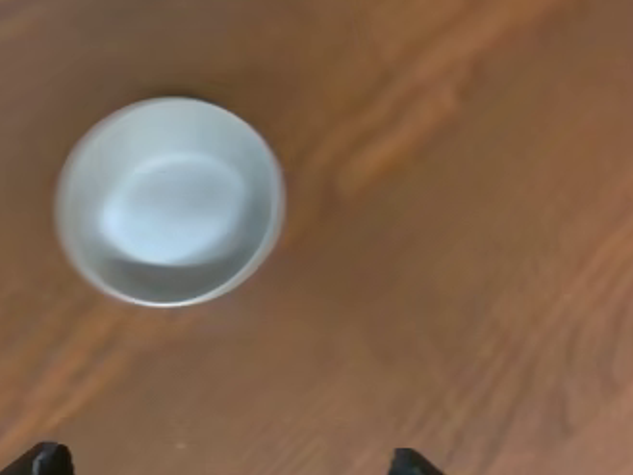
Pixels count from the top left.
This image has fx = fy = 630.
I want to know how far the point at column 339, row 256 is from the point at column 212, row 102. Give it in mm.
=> 130 mm
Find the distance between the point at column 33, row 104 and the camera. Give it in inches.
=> 16 in
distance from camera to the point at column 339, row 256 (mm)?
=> 372 mm
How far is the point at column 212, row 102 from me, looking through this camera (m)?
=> 0.40 m
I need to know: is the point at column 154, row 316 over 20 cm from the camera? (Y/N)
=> Y
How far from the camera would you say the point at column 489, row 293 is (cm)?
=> 37 cm
